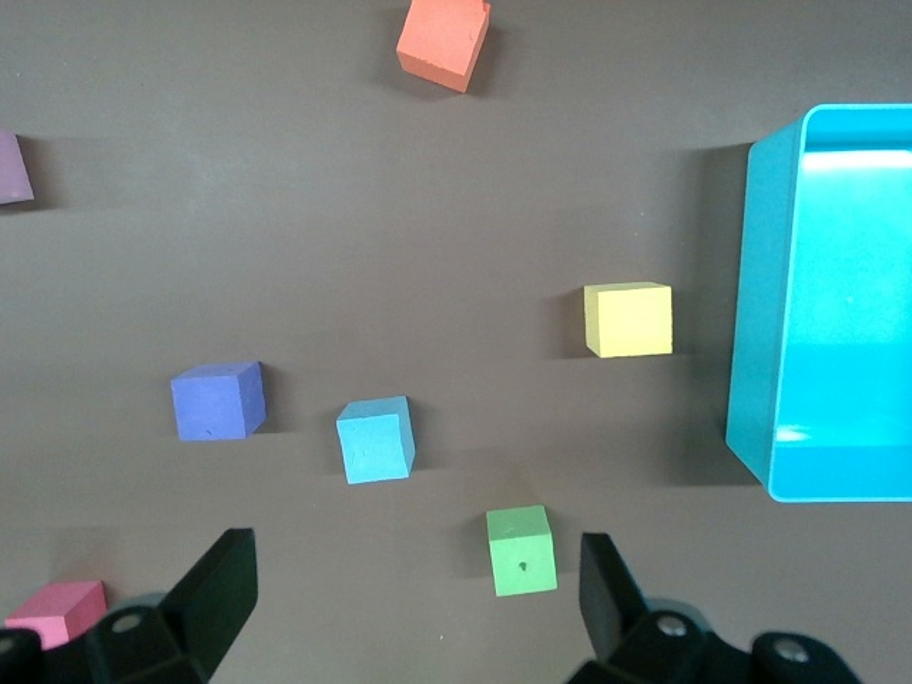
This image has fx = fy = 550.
Question: Hey, quick question: would the green block located at (520, 542) be narrow enough for the gripper if the fingers open to 40 mm? (Y/N)
Answer: N.

Question: Direction check: does moving the top block located at (14, 178) to the green block located at (520, 542) mean going left or right in the image?
Answer: Right.

Question: Judging by the image, which way, down or up, should the top block located at (14, 178) go to reach the green block located at (520, 542)?
Answer: Down.

Question: Is the red block located at (64, 609) on the right-hand or left-hand side of the green block located at (520, 542) in this picture?
Answer: Left.

Question: Toward the top block located at (14, 178), does the red block located at (64, 609) need to move up or down in the image?
Answer: Up.

